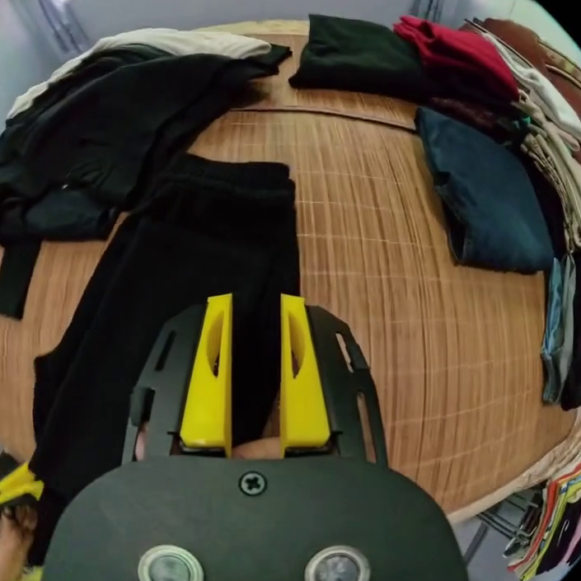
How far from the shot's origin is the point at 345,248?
1.138 ft

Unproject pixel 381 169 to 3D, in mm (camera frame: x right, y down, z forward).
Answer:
(178, -231, 396)

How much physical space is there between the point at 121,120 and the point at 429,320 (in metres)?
0.673

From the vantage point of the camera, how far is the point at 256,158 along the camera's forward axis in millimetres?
385

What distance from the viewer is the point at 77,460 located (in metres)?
0.188

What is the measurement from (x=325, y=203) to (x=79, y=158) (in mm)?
509

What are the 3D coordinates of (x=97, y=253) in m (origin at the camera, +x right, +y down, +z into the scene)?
(-0.340, -0.074, 0.315)

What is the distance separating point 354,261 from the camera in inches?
13.46

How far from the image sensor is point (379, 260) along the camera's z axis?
13.61 inches

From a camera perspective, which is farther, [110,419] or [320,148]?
[320,148]

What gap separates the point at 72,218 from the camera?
0.960 ft

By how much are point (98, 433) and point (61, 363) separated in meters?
0.134

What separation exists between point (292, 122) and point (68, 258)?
53.1 centimetres

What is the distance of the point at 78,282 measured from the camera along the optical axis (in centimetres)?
29.9

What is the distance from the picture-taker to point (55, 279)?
29.7cm

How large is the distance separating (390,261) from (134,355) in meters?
0.397

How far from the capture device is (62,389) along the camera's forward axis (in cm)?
21.0

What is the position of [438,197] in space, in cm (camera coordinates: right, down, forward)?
(29.5, -18.4, 38.8)

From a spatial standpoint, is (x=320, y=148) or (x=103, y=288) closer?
(x=103, y=288)

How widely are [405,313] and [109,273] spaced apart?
45.3 centimetres
